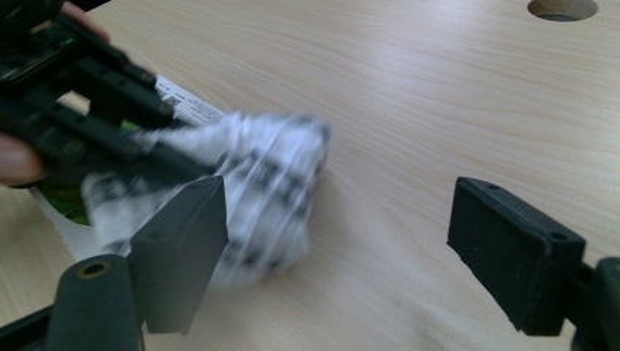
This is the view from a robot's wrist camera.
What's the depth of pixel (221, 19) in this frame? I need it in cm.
36.8 centimetres
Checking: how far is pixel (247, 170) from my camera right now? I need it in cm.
13.1 centimetres
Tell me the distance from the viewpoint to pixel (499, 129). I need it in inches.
7.7 inches
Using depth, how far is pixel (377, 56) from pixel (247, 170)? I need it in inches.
7.4 inches
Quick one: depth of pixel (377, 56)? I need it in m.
0.267 metres
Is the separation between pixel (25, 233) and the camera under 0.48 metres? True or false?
true
